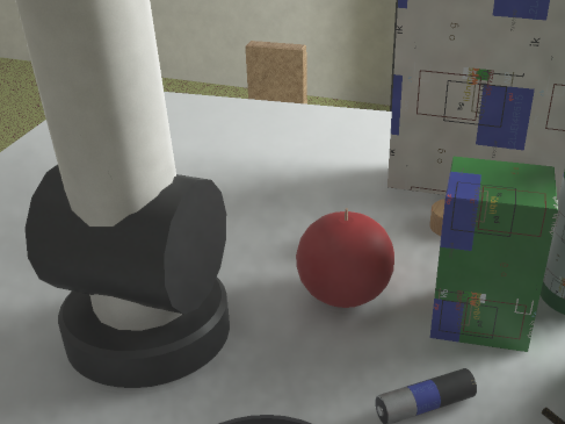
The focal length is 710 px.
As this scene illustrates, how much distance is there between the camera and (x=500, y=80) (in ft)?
2.199

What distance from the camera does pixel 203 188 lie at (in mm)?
494

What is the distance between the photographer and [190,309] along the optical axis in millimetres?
503

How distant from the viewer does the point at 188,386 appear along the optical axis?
1.676 feet

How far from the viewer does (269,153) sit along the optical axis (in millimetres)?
846

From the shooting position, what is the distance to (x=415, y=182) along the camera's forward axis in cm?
75.2

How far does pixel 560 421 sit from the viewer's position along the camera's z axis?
1.494 ft

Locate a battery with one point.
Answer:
[425, 396]

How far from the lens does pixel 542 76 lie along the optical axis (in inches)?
25.79
